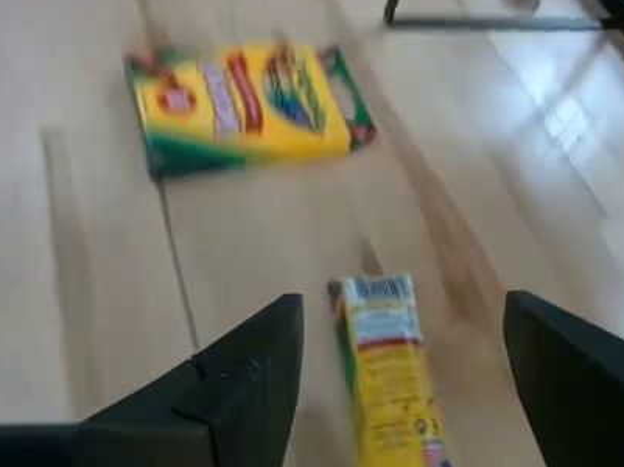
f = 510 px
[request] From where this photo was taken, how far away is the yellow-and-green Crayola crayon box at (240, 108) (inches)? Round it. Return JSON.
[reply] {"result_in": 10}
[request] Please, the length of the yellow-and-green Crayola crayon box at (240, 108) (inches)? Round it. Return JSON.
[reply] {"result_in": 4}
